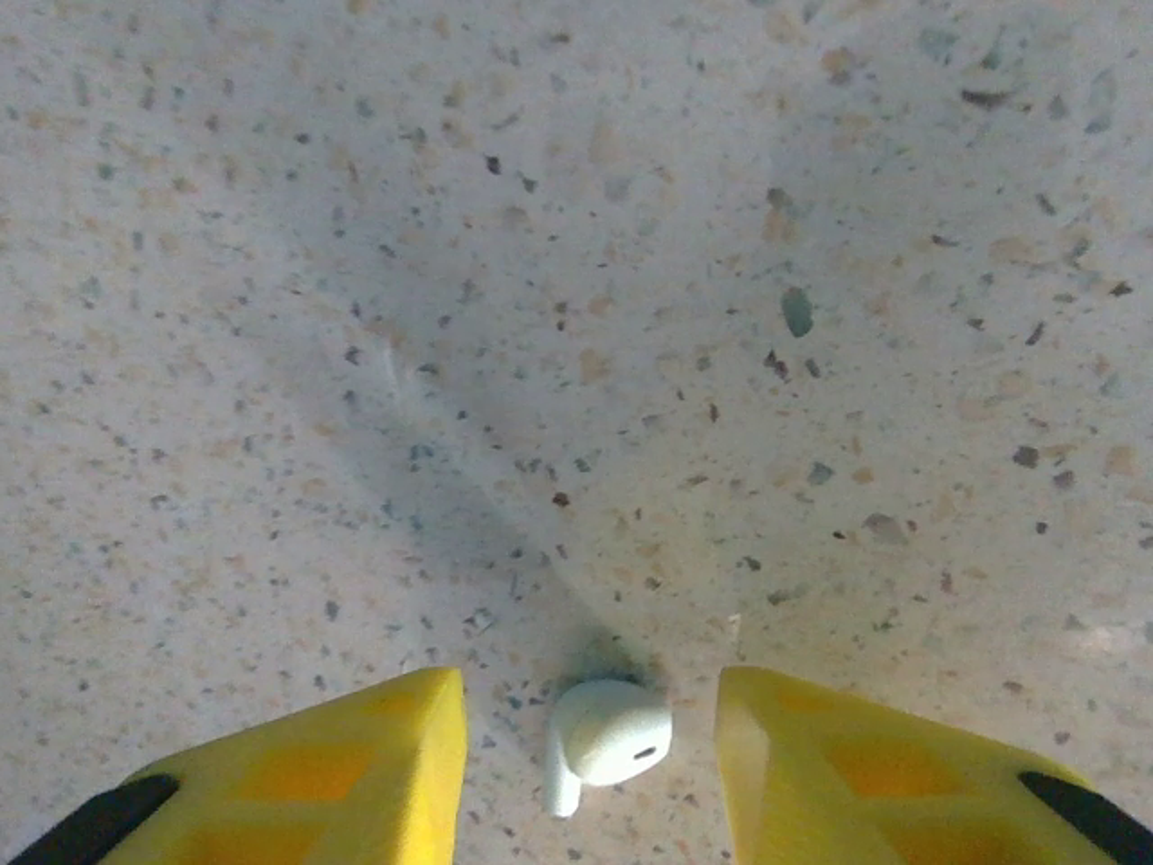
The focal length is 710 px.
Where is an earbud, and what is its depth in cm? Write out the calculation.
Pixel: (609, 728)
Edges: (568, 693), (620, 781)
Span in pixels = √((620 − 568)² + (781 − 693)²) = 102 px
True span ≈ 1.4 cm
Depth = focal length × true span / span in pixels = 710 × 1.4 / 102 = 9.7 cm
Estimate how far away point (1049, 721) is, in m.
0.09
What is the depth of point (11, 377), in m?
0.14
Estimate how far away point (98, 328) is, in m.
0.13
